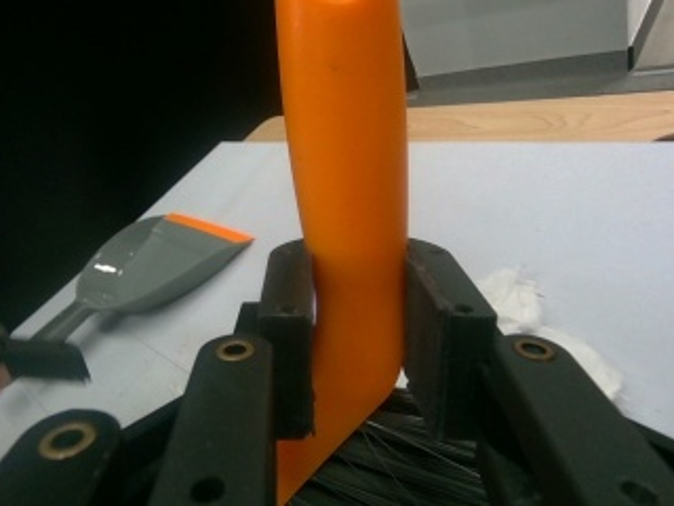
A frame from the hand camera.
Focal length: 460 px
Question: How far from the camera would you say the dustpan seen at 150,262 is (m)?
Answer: Approx. 0.502 m.

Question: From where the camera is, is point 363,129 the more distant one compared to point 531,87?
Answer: No.

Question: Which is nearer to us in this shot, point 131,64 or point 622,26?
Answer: Point 131,64.

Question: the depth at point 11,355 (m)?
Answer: Approx. 0.218 m.

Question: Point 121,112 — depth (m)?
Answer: Approx. 0.946 m.

